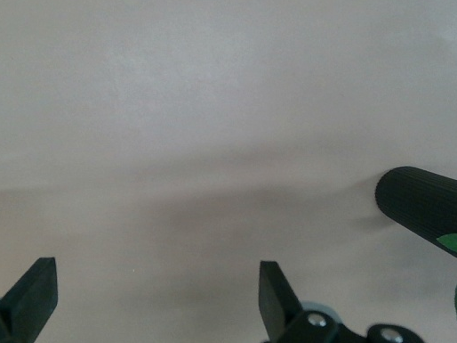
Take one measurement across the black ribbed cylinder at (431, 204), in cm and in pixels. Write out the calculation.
True size ≈ 8.8 cm
Opposite edges: (415, 233), (447, 177)
Apparent size = sqrt((447 - 415)^2 + (233 - 177)^2) = 64 px
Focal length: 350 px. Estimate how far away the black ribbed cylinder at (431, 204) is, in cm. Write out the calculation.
Depth = focal length * true size / apparent size = 350 * 8.8 / 64 = 48.1 cm
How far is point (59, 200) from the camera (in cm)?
59.3
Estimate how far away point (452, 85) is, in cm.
55.6
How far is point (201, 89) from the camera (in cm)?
56.7
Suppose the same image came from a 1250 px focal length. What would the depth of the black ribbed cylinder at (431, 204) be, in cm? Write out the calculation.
Depth = focal length * true size / apparent size = 1250 * 8.8 / 64 = 171.9 cm
